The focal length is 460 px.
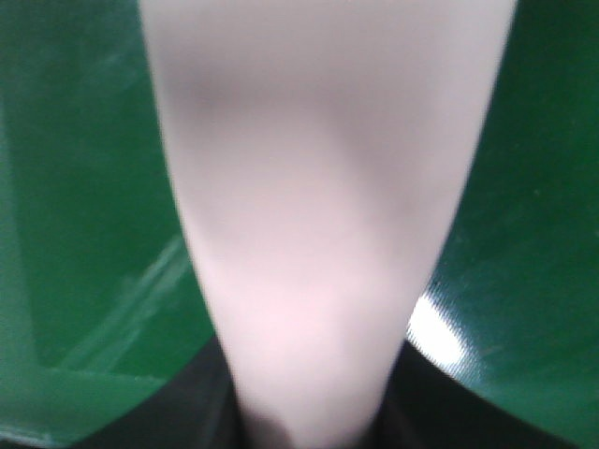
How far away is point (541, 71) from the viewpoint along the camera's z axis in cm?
12.6

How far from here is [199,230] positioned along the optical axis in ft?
0.252

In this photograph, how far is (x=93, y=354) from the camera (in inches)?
7.44

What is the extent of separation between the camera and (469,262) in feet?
0.498

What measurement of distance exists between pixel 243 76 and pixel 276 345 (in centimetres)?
5.0

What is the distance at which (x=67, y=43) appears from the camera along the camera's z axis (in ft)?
0.450

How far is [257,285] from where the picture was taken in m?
0.074

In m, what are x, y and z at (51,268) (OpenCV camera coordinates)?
(-0.092, 0.022, 0.173)

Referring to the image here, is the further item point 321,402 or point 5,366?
point 5,366

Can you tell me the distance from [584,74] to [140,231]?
5.65 inches

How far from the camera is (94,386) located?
0.196 meters

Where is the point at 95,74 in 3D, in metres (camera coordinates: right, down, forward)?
(-0.061, -0.041, 0.140)

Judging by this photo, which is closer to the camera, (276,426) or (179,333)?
(276,426)

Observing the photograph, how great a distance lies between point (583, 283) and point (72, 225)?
17.3 centimetres

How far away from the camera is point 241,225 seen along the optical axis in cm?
7.2

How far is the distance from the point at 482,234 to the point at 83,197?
0.435 ft

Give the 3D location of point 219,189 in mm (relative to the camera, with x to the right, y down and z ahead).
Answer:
(-13, -3, 74)

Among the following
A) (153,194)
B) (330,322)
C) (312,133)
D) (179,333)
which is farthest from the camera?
(179,333)

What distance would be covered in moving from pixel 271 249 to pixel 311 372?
2.8 cm

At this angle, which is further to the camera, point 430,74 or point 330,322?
point 330,322

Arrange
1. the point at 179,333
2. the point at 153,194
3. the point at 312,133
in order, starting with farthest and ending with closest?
the point at 179,333 > the point at 153,194 > the point at 312,133

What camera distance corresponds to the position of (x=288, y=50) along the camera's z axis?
6.8cm

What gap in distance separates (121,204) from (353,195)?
113mm
